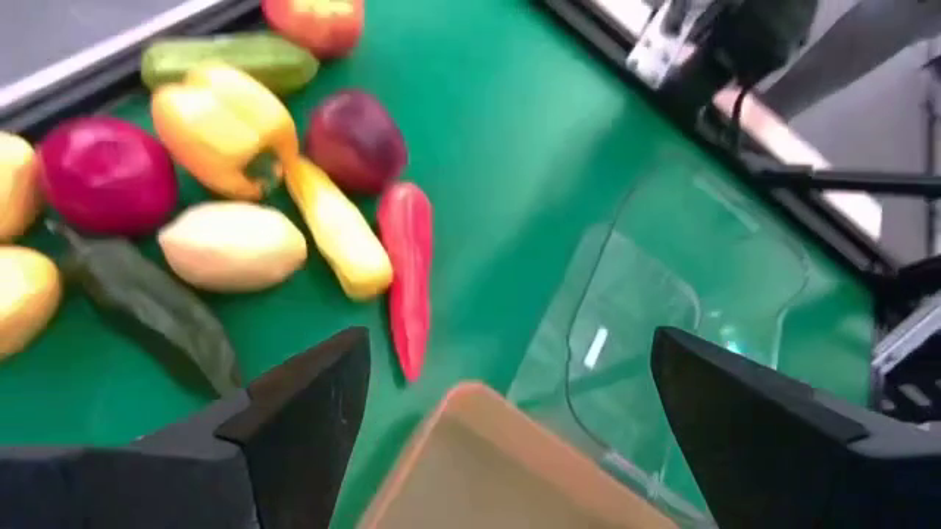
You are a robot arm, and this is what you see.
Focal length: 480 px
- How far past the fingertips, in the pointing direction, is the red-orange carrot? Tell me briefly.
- Roughly 227 mm.
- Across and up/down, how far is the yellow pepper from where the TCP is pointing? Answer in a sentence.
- I'd say 166 mm left and 39 mm up.
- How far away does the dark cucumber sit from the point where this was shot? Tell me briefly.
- Depth: 271 mm.
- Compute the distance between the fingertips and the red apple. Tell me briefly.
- approx 280 mm
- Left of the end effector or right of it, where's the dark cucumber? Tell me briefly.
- Looks like left.
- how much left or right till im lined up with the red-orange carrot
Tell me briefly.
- Best guess: 58 mm left.
